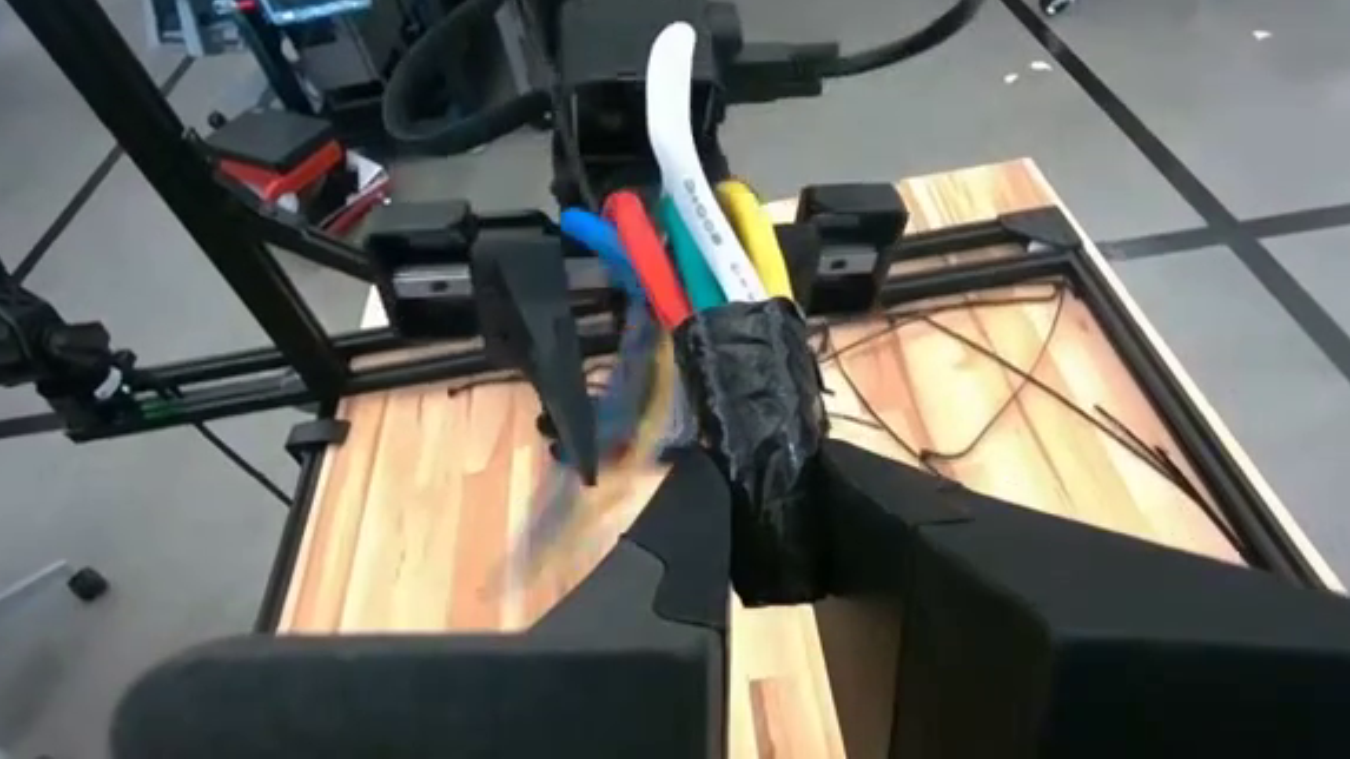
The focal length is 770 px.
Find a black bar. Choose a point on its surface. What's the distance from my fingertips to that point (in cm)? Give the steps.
Where the fingertips would meet: pixel (751, 469), depth ≈ 10.9 cm
Black bar: pixel (78, 53), depth ≈ 49.7 cm
Forward = object depth − fingertip depth = 49.7 − 10.9 = 38.8 cm
Right of the fingertips ≈ -40.5 cm
Down from the fingertips ≈ -20.7 cm
Distance = √(forward² + right² + down²) = √(38.8² + (-40.5)² + (-20.7)²) = 59.8 cm
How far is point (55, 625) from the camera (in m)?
1.612
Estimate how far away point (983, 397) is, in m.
0.649
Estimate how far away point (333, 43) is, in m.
2.421
